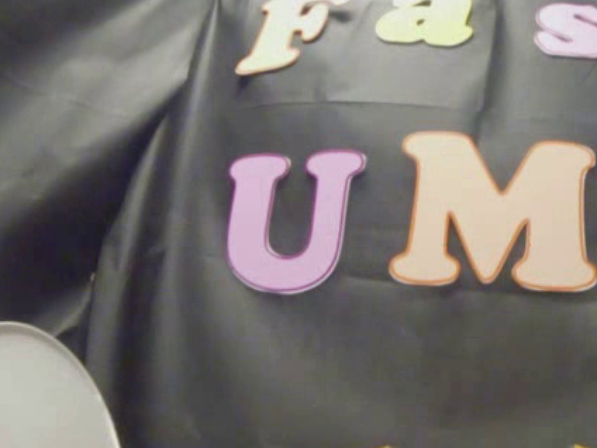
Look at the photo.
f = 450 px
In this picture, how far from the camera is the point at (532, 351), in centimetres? 57cm
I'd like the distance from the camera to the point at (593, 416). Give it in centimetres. 49cm
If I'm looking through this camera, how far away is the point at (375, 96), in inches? 35in
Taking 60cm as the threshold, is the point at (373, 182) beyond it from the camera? Yep
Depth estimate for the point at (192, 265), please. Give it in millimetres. 880mm
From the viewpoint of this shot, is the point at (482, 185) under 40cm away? Nope
